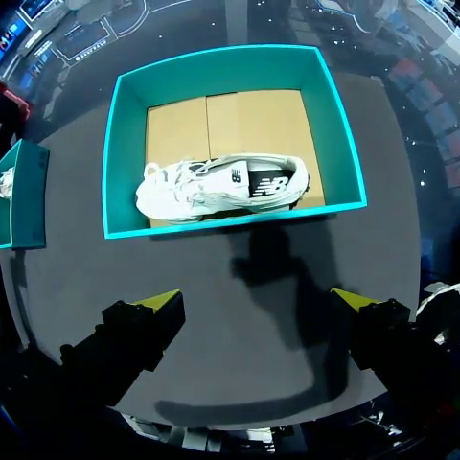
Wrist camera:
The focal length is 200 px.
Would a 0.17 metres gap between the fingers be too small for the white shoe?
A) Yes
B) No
B)

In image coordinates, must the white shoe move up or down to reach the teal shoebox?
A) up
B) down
A)

